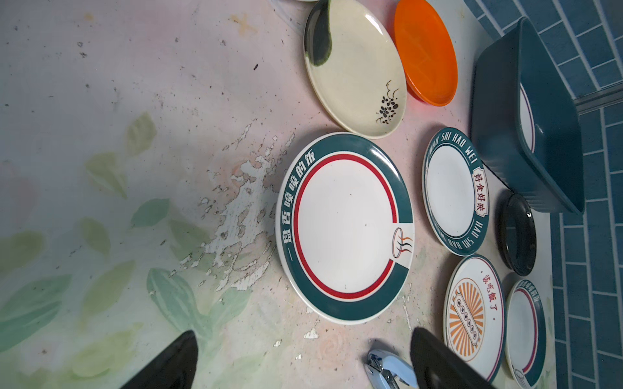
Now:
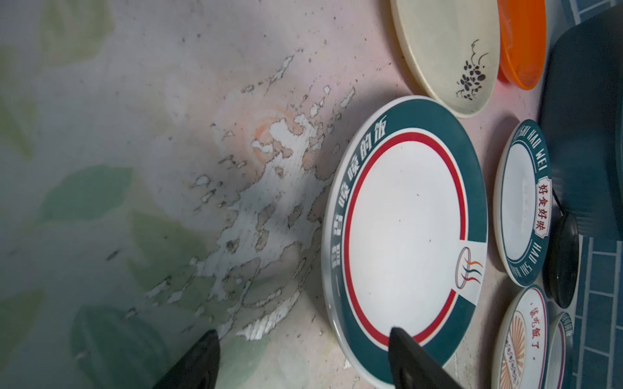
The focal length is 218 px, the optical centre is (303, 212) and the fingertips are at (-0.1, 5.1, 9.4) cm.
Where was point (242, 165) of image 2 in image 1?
[226, 190]
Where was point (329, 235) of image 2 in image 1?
[279, 224]
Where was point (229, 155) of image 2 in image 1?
[218, 185]
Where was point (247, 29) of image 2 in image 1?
[222, 115]
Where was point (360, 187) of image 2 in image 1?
[302, 194]
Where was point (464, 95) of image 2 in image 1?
[382, 121]
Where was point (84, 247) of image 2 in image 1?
[150, 239]
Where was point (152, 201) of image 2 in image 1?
[180, 214]
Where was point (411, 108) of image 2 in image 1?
[331, 141]
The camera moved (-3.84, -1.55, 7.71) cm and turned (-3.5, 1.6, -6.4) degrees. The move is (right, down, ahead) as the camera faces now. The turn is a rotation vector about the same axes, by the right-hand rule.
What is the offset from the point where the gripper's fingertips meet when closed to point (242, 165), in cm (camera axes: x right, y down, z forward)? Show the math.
Same point in image 1: (226, 190)
Lens distortion: small
With the camera's turn undone = (226, 190) rotated by (3.5, -1.6, 6.4) degrees = (222, 167)
Shift in x = 222 − 242 = -20 px
Pixels from centre = 222 − 303 = -81 px
Depth = (focal length × move right − pixels from centre × move ahead) / shift = (218 × (-3.84) − (-81) × 7.71) / (-20) = (-837.12 − (-624.51)) / (-20) = -212.61 / (-20) = 10.6 cm
Right of the camera ≈ -3.0 cm
Down from the camera ≈ -2.1 cm
Offset = (right, down, depth) − fingertips = (-3.0, -2.1, 10.6) − (-0.1, 5.1, 9.4) = (-2.9, -7.2, 1.2) cm
If I closed now, would that point be between the fingertips? no
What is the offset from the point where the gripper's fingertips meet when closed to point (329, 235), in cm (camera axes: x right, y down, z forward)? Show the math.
Same point in image 1: (279, 224)
Lens distortion: small
With the camera's turn undone = (279, 224) rotated by (3.5, -1.6, 6.4) degrees = (272, 208)
Shift in x = 272 − 329 = -57 px
Pixels from centre = 272 − 303 = -31 px
Depth = (focal length × move right − pixels from centre × move ahead) / shift = (218 × (-3.84) − (-31) × 7.71) / (-57) = (-837.12 − (-239.01)) / (-57) = -598.11 / (-57) = 10.5 cm
Right of the camera = (x − centre x) × depth / focal length = (329 − 303) × 10.5 / 218 = 1.3 cm
Down from the camera = (y − centre y) × depth / focal length = (235 − 212) × 10.5 / 218 = 1.1 cm
Offset = (right, down, depth) − fingertips = (1.3, 1.1, 10.5) − (-0.1, 5.1, 9.4) = (1.4, -4.0, 1.1) cm
If I closed now, would that point be between the fingertips? no
